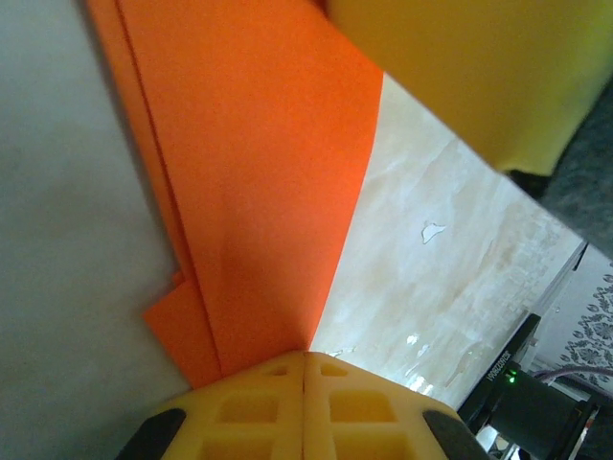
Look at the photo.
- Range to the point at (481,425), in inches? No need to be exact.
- 13 inches.
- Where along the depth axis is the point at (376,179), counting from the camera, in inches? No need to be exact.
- Maybe 3 inches.
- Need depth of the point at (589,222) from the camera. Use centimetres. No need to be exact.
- Depth: 4 centimetres.
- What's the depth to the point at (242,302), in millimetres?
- Estimated at 69 millimetres.
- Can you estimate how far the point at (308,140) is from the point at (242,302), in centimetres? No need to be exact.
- About 3 centimetres, straight-line.
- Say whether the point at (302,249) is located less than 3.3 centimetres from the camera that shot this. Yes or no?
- no
